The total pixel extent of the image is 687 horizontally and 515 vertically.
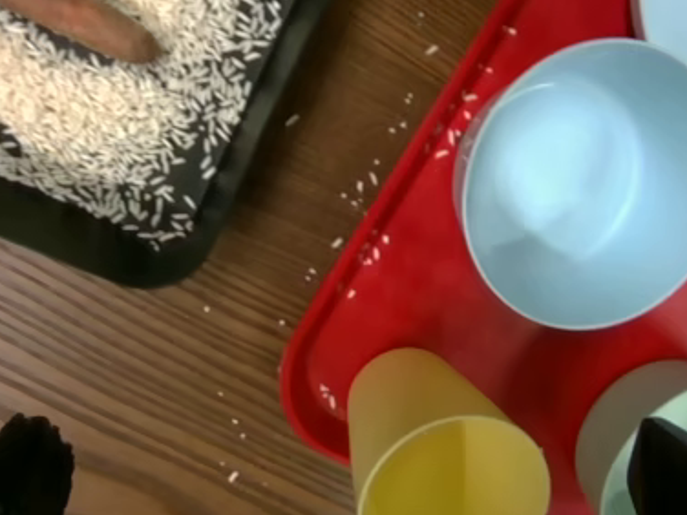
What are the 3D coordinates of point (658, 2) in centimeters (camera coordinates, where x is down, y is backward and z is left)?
(-11.7, -26.4, -14.4)

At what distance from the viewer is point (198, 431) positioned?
29.7cm

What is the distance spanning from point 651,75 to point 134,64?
0.213 metres

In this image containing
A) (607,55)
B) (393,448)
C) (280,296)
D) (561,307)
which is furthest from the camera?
(280,296)

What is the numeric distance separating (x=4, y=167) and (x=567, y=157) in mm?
249

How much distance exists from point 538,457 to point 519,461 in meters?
0.013

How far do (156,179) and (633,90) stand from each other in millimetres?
212

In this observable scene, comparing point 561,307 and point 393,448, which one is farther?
point 561,307

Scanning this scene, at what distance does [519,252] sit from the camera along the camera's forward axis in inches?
11.25

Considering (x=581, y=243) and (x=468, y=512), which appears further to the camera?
(x=581, y=243)

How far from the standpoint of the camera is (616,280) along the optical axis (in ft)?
0.892

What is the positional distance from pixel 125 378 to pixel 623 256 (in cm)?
24.3

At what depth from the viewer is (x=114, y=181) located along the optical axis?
0.253 meters

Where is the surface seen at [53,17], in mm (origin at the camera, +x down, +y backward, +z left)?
(-88, -215, 106)

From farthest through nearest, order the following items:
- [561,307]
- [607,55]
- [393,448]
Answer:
[561,307], [607,55], [393,448]

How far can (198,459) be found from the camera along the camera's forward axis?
30.1 centimetres

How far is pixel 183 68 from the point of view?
24.4 centimetres

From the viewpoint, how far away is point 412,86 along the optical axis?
0.263m

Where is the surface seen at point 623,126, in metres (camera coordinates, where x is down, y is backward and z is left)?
(-0.062, -0.275, -0.132)

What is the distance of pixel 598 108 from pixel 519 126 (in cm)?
3.9

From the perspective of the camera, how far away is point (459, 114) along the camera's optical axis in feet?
0.878

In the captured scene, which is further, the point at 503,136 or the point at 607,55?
the point at 503,136

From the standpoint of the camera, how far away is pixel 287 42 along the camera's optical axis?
235mm
